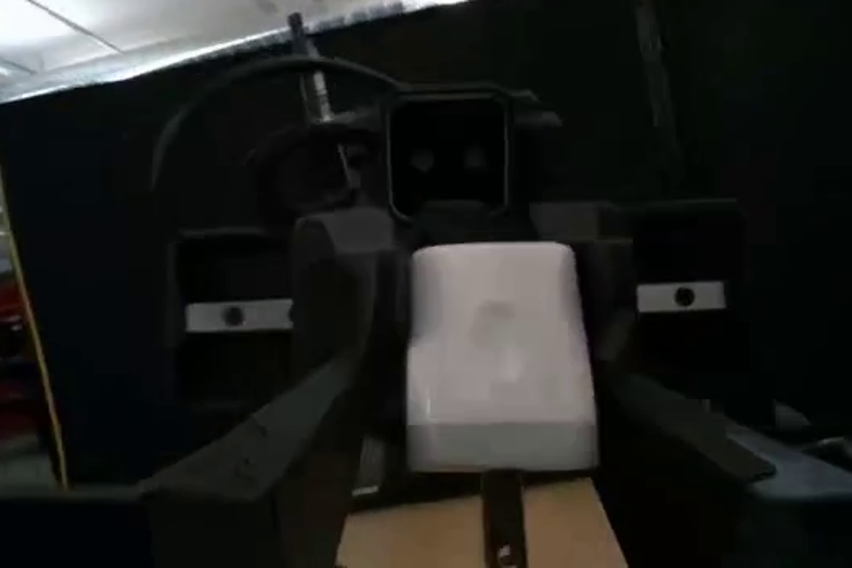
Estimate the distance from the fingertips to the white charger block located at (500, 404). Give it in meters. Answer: about 0.020 m
